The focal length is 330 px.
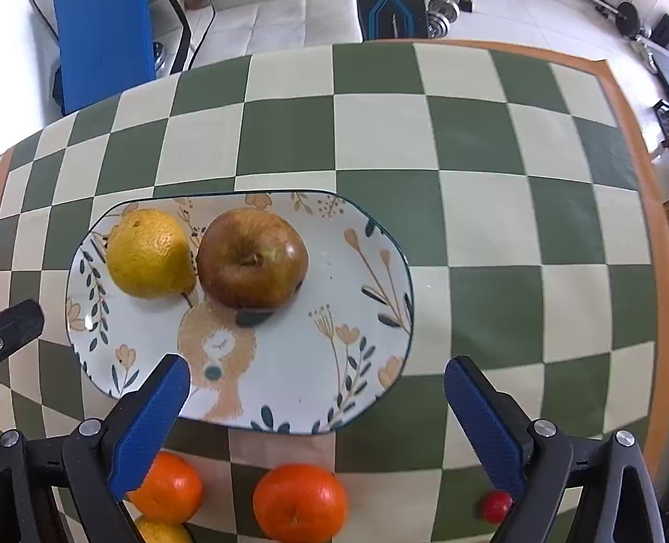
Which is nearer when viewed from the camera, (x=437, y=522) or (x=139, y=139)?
(x=437, y=522)

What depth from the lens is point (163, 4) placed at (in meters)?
0.572

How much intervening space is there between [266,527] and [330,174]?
25.4cm

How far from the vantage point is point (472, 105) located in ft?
0.794

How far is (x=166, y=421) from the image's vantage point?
8.7 cm

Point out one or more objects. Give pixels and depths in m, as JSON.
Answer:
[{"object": "little red fruit", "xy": [496, 506], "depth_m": 0.174}, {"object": "orange", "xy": [300, 503], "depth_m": 0.162}]

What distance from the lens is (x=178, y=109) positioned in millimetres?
261

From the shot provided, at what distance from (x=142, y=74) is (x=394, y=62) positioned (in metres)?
0.666

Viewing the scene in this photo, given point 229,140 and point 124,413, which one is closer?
point 124,413

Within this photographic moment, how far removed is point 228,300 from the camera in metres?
0.174

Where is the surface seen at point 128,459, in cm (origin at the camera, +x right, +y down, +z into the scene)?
(-5.2, 4.9, 6.1)

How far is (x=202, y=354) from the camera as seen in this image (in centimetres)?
21.7

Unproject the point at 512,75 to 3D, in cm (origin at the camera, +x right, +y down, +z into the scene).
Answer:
(17.9, -19.1, 24.5)

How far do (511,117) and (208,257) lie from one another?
0.271 meters

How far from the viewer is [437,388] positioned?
0.692 ft

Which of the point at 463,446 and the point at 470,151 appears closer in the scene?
the point at 463,446

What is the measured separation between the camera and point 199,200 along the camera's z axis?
0.706 feet

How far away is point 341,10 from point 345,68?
597 mm
